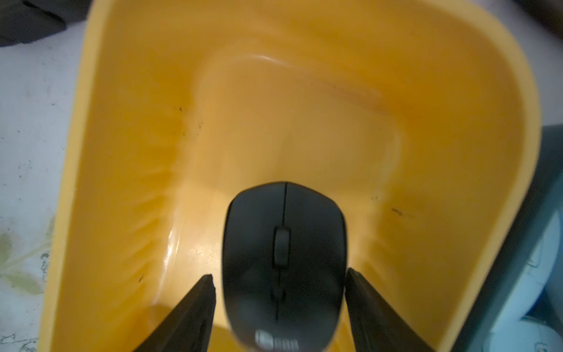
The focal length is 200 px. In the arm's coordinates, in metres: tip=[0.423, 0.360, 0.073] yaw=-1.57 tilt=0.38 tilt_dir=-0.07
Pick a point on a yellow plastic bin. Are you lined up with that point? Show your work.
Yellow plastic bin: pixel (374, 101)
Where the gripper would land: (279, 286)
Error right in the image: about 0.061 m
Error up in the image: about 0.091 m
Image right, in the arm's axes = (cos(yaw), sin(yaw)) = (cos(-1.57), sin(-1.57)) = (0.001, -1.000)
Image up, in the arm's axes = (-sin(yaw), cos(yaw)) = (1.000, 0.001)
Move = error right * image right + error up * image up = 0.061 * (0.001, -1.000) + 0.091 * (1.000, 0.001) = (0.091, -0.061) m
Target = tip + move = (0.423, 0.360) + (0.091, -0.061) = (0.514, 0.299) m
Distance to move = sqrt(0.091^2 + (-0.061)^2) = 0.110 m
Lined up (within 0.02 m)? 0.110 >= 0.02, so no
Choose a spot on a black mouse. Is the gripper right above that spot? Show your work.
Black mouse: pixel (284, 237)
Where the gripper would land: (279, 286)
Error right in the image: about 0.001 m
Error up in the image: about 0.029 m
Image right, in the arm's axes = (cos(yaw), sin(yaw)) = (cos(-1.57), sin(-1.57)) = (0.001, -1.000)
Image up, in the arm's axes = (-sin(yaw), cos(yaw)) = (1.000, 0.001)
Move = error right * image right + error up * image up = 0.001 * (0.001, -1.000) + 0.029 * (1.000, 0.001) = (0.029, -0.001) m
Target = tip + move = (0.423, 0.360) + (0.029, -0.001) = (0.452, 0.359) m
Distance to move = sqrt(0.029^2 + (-0.001)^2) = 0.029 m
Lined up (within 0.02 m)? 0.029 >= 0.02, so no
